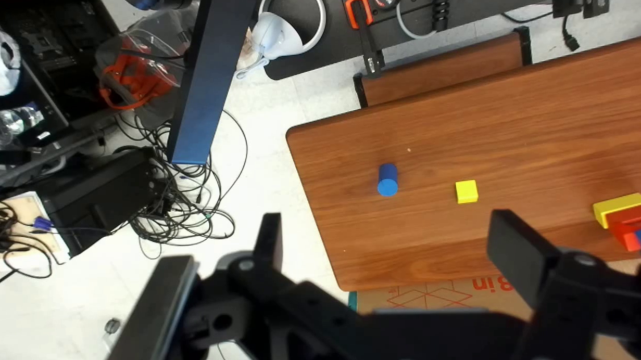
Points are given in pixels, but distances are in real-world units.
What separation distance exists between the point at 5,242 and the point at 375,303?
1227 millimetres

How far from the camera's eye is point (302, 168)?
67.1 centimetres

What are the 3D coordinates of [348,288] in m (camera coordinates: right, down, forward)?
(0.056, 0.222, 0.776)

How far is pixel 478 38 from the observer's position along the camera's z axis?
1.234 m

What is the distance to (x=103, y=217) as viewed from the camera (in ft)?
4.431

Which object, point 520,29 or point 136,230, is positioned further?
point 136,230

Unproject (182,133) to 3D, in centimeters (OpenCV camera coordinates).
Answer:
(-10.8, -3.6, 30.1)

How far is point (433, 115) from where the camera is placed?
0.585 meters

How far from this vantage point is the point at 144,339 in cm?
8.4

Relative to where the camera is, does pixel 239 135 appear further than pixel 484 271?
Yes

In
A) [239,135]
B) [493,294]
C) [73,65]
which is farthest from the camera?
[239,135]

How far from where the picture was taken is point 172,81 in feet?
4.123

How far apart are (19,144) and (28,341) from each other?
2.221 meters

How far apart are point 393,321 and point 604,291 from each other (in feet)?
0.184

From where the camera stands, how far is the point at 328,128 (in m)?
0.626

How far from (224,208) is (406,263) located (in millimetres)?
1222

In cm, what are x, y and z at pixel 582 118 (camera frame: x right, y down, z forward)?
(37.9, -8.8, 55.1)

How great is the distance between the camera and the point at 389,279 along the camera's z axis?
0.745 meters

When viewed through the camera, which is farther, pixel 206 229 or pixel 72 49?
pixel 206 229

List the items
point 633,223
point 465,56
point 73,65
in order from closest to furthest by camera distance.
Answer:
1. point 633,223
2. point 465,56
3. point 73,65

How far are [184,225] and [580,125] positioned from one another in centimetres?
169.0

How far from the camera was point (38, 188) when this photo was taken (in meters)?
1.213

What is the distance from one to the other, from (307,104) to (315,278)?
0.877 metres
